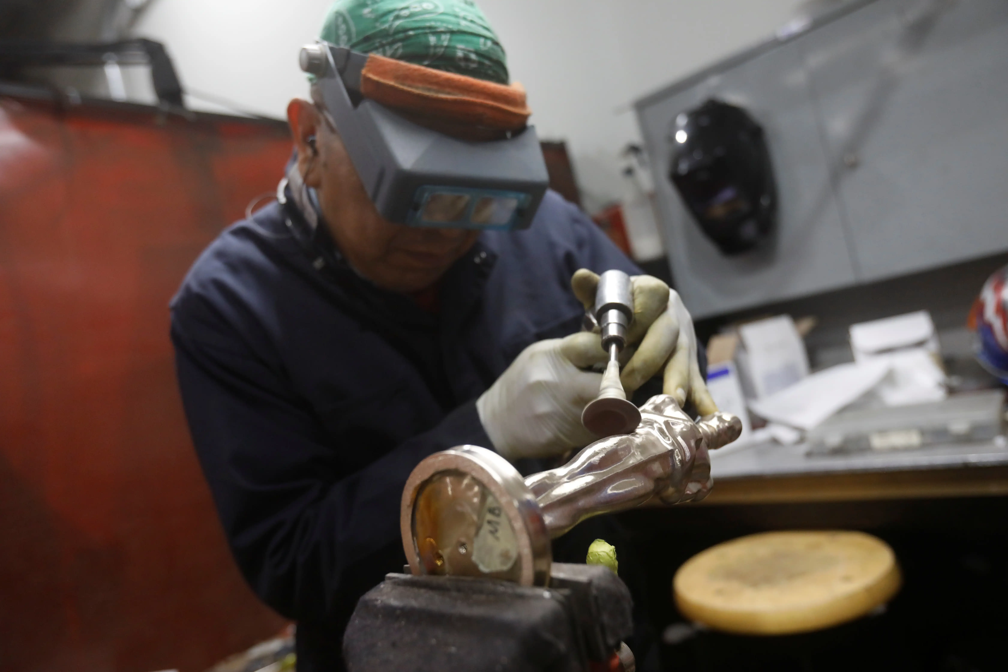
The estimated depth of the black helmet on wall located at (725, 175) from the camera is 149.4 cm.
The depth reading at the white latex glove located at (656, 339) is 60.3 cm.
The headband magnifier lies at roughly 62.5 cm from the camera.
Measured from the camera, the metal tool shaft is 56.7 cm away.
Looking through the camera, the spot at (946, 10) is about 150.0 cm away.
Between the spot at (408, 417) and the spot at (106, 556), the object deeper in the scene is the spot at (106, 556).
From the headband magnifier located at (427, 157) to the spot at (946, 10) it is 138.2 cm.
